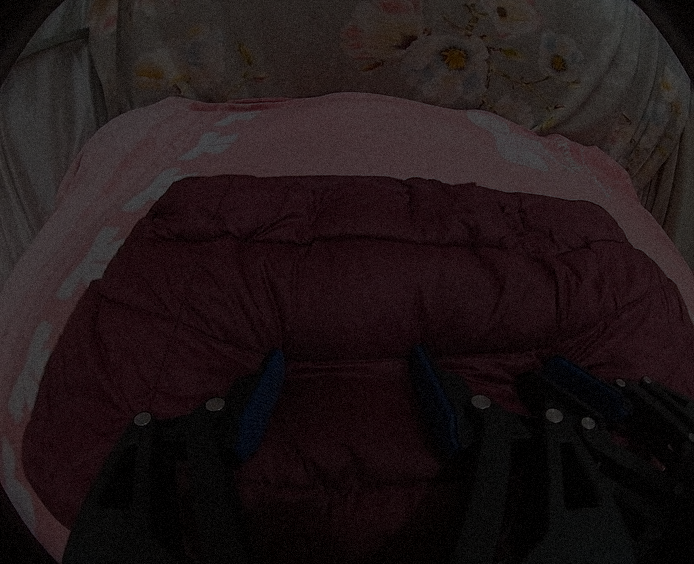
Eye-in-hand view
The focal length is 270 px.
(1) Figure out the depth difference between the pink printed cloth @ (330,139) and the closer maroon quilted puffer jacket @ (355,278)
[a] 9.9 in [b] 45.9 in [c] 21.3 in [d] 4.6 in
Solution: a
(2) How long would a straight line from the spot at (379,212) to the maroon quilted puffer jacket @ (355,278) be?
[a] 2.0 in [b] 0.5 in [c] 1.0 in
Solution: a
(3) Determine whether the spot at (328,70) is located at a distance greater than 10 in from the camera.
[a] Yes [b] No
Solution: a
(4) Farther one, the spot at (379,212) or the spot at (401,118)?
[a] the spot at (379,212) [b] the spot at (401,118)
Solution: b
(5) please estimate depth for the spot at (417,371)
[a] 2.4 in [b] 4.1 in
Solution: b
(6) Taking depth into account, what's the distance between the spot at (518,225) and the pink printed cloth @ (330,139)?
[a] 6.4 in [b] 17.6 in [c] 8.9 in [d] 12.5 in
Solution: d
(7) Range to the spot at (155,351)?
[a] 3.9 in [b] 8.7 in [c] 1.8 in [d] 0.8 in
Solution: a
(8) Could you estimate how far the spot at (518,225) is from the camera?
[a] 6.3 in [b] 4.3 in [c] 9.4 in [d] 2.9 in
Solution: a
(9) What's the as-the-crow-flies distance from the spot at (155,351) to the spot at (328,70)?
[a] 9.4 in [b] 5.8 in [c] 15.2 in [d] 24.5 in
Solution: d
